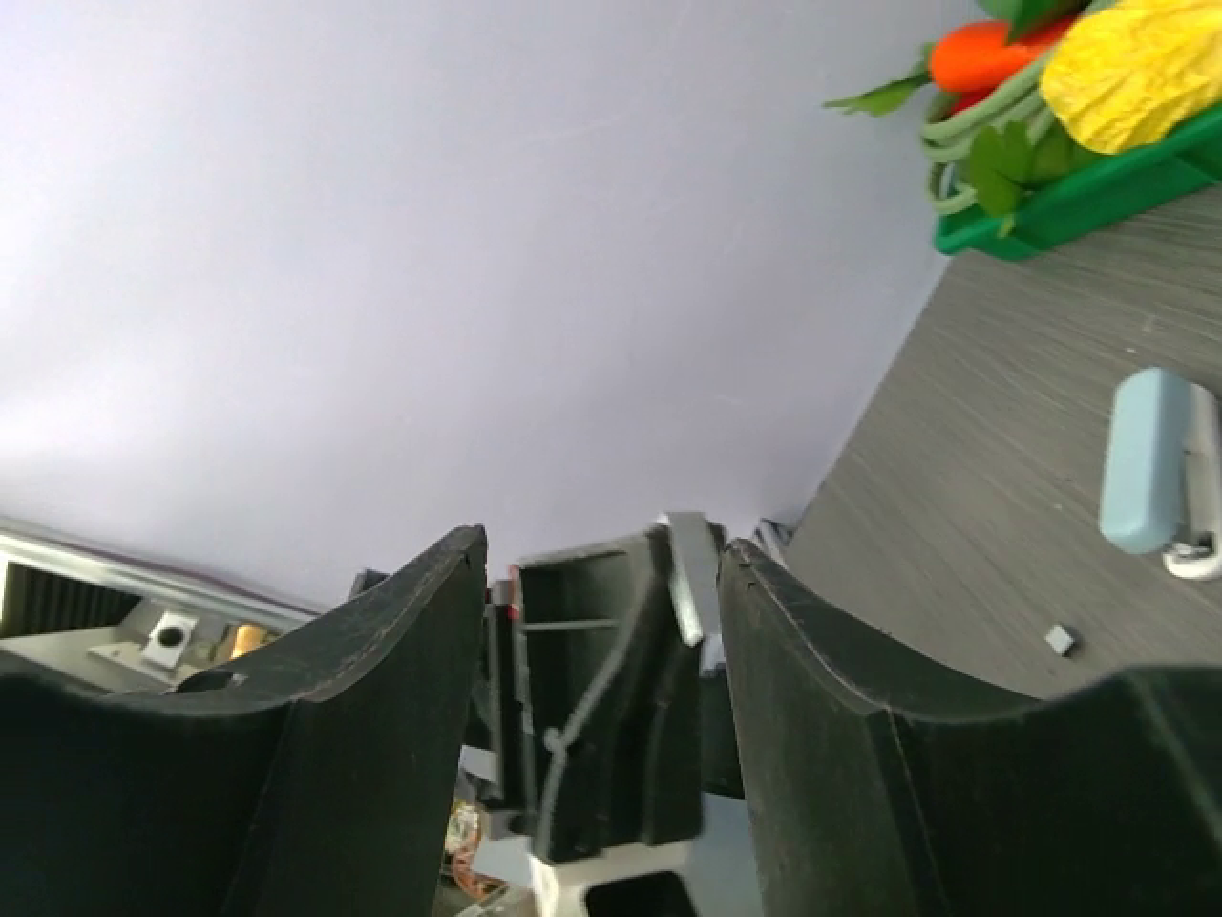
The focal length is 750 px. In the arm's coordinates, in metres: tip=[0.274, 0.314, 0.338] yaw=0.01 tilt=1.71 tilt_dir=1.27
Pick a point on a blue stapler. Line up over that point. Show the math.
Blue stapler: pixel (1159, 505)
Where the gripper would land: right of the image
Offset right in the image ≈ 0.015 m (as if seen from straight overhead; perspective puts the point's pixel left of the landing spot)
Offset up in the image ≈ 0.164 m
Image right, in the arm's axes = (cos(yaw), sin(yaw)) = (cos(0.01), sin(0.01)) = (1.000, 0.010)
Image up, in the arm's axes = (-sin(yaw), cos(yaw)) = (-0.010, 1.000)
Move = offset right · image right + offset up · image up = 0.015 · (1.000, 0.010) + 0.164 · (-0.010, 1.000) = (0.013, 0.164) m
Goal = tip + move = (0.274, 0.314) + (0.013, 0.164) = (0.287, 0.478) m
Distance to move = √(0.013² + 0.164²) = 0.165 m
Lined up to begin with (within 0.02 m)? 0.165 ≥ 0.02, so no
